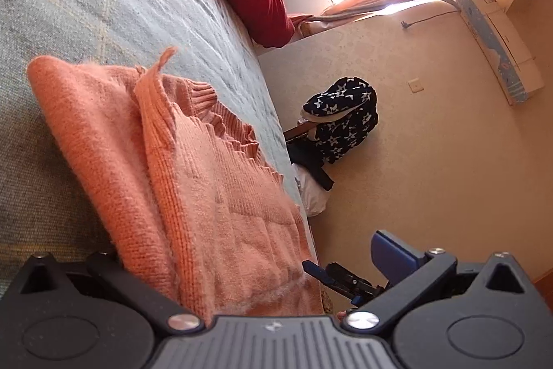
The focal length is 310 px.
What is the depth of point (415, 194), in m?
1.635
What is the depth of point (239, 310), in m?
0.194
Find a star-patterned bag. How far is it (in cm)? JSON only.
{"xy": [345, 114], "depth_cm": 143.1}
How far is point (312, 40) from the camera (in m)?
2.008
